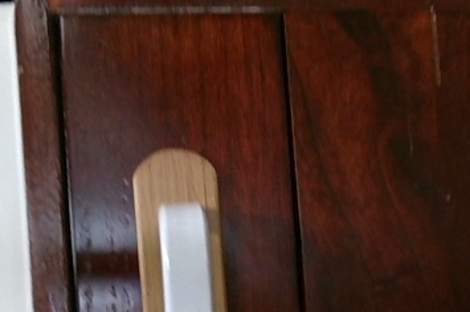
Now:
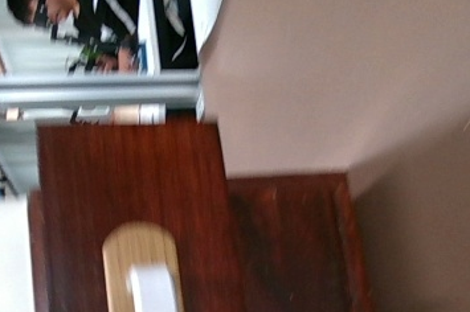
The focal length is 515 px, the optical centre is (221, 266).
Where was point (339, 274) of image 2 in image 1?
out of view
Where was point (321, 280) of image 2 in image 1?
out of view
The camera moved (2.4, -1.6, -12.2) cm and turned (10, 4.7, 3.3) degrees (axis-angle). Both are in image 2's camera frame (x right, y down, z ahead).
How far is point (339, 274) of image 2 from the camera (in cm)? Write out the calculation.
In image 1: out of view, so can't triangulate
Estimated depth ≈ 33.1 cm
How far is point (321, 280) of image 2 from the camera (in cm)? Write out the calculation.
In image 1: out of view, so can't triangulate
Estimated depth ≈ 32.7 cm
